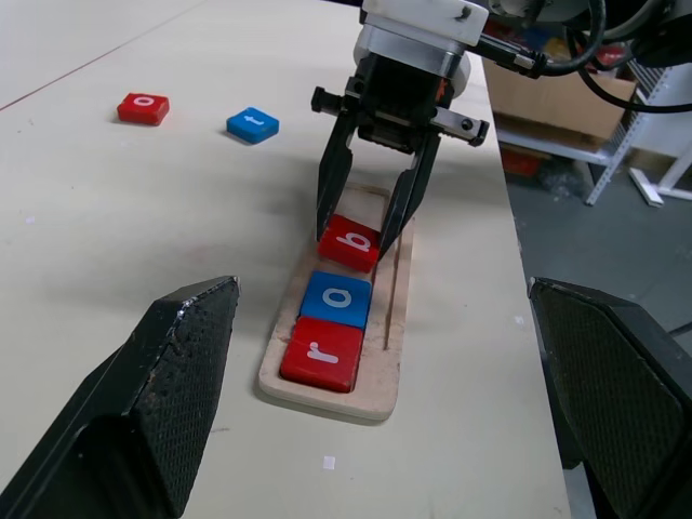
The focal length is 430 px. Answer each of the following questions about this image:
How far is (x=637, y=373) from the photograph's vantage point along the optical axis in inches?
2.59

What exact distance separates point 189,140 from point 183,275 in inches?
5.40

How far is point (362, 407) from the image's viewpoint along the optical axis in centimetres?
17.8

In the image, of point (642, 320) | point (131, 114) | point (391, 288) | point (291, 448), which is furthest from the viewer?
point (131, 114)

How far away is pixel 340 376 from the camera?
0.184 m

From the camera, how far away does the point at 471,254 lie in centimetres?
26.8

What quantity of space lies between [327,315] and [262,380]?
0.045 meters

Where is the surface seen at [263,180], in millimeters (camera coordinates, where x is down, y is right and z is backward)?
(-57, -54, -289)

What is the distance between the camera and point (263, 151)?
1.037 ft

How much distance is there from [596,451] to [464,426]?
11.6cm

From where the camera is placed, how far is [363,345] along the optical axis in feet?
0.658

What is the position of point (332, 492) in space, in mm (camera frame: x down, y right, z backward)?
(87, -4, -161)

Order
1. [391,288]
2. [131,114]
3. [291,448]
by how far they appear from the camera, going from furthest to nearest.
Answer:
[131,114], [391,288], [291,448]

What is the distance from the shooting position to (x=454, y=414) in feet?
0.616

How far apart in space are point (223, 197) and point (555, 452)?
0.742ft

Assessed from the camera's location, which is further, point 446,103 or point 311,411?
point 446,103

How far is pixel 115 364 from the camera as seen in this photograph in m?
0.064

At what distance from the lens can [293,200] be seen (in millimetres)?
277

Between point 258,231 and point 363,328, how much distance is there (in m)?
0.090

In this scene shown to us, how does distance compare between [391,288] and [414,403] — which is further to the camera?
[391,288]

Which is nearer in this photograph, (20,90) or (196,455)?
(196,455)

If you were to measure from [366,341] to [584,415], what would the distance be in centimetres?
12.9

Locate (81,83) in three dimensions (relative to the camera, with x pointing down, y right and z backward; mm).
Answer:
(-150, -217, -350)
